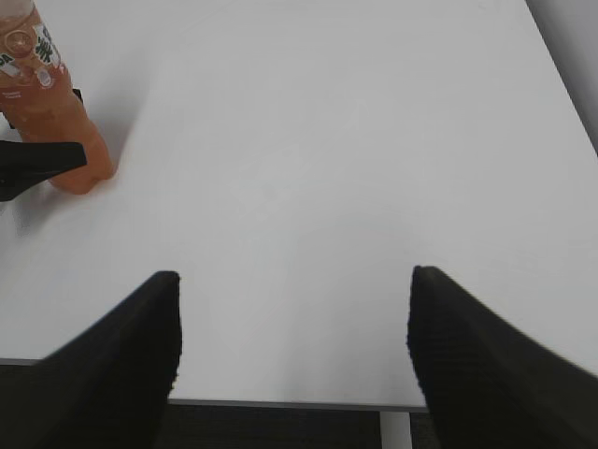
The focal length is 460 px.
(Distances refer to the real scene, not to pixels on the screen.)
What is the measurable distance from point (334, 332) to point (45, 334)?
0.738 feet

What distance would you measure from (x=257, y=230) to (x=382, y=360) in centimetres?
15.4

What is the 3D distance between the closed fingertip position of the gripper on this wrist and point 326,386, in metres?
0.239

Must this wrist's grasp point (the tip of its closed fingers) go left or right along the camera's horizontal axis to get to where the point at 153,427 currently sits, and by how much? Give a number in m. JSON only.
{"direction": "left", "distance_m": 0.031}

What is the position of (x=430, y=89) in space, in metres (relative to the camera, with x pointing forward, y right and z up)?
(0.520, 0.146, 0.133)

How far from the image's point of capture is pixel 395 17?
1.978 feet

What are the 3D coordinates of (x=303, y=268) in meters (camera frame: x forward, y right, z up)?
(0.391, 0.002, -0.053)

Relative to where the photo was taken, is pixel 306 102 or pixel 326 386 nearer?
pixel 326 386

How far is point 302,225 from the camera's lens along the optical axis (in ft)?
1.364

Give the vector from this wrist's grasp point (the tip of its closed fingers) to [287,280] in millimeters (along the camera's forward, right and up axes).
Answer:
(263, -11, -36)

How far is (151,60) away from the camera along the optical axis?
0.559 meters

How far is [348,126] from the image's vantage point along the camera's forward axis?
0.488m

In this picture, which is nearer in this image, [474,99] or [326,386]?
[326,386]

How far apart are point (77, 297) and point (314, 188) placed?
22.5 cm

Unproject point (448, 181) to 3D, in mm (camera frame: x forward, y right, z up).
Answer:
(443, 142, 25)

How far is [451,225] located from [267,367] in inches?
7.98

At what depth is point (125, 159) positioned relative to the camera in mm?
466

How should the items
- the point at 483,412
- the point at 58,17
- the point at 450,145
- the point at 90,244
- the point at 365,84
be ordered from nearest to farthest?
the point at 483,412 < the point at 90,244 < the point at 450,145 < the point at 365,84 < the point at 58,17

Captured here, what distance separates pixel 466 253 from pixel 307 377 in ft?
0.563

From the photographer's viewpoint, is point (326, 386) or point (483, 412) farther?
point (326, 386)

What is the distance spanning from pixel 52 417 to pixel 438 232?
0.381m

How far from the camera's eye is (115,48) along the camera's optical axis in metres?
0.575

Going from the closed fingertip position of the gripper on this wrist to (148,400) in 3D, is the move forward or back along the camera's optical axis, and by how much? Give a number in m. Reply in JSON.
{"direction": "back", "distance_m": 0.024}

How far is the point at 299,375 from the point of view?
1.114ft

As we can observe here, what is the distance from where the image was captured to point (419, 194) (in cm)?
43.5

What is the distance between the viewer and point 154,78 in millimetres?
539

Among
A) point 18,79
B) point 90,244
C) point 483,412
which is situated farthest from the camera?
point 90,244
